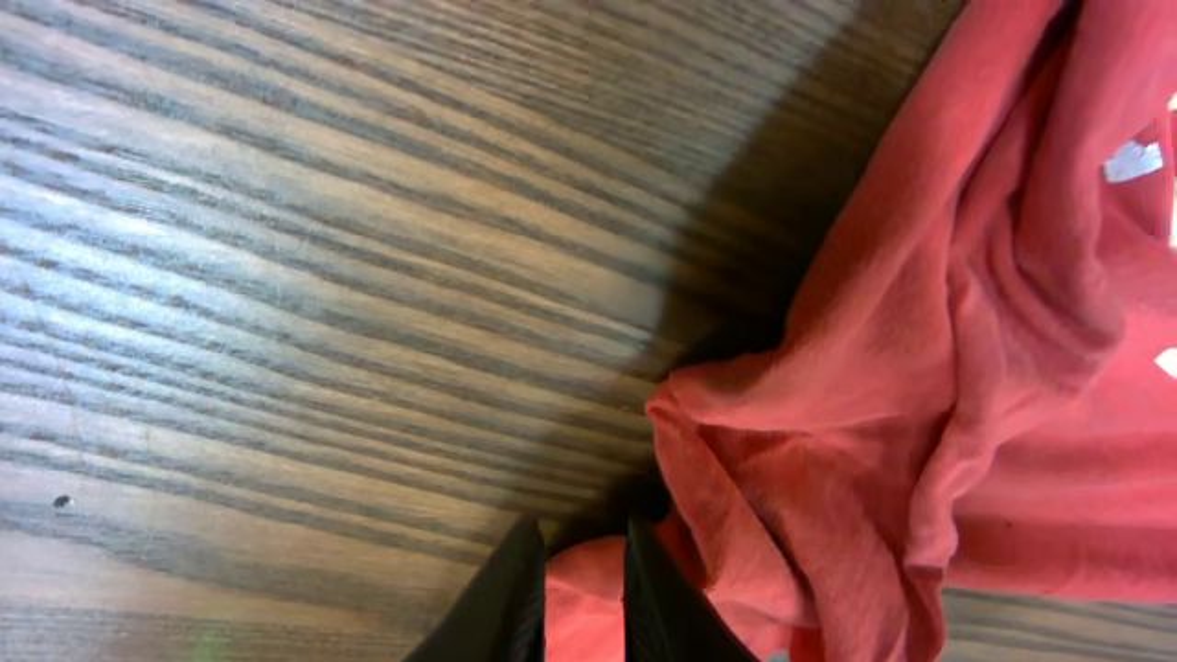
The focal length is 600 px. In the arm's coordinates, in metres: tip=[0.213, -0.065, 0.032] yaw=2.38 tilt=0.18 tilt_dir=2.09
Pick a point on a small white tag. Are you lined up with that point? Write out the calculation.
Small white tag: at (1133, 162)
Where the gripper would land: (549, 379)
Error right in the image ~ 0.123 m
Error up in the image ~ 0.047 m
Image right, in the arm's axes = (cos(yaw), sin(yaw)) = (cos(2.38), sin(2.38)) = (-0.724, 0.690)
Image up, in the arm's axes = (-sin(yaw), cos(yaw)) = (-0.690, -0.724)
Move = error right * image right + error up * image up = 0.123 * (-0.724, 0.690) + 0.047 * (-0.690, -0.724) = (-0.121, 0.051) m
Goal = tip + move = (0.213, -0.065) + (-0.121, 0.051) = (0.092, -0.014) m
Length of the move = sqrt((-0.121)**2 + 0.051**2) = 0.131 m
Lined up (within 0.02 m)? 0.131 >= 0.02, so no
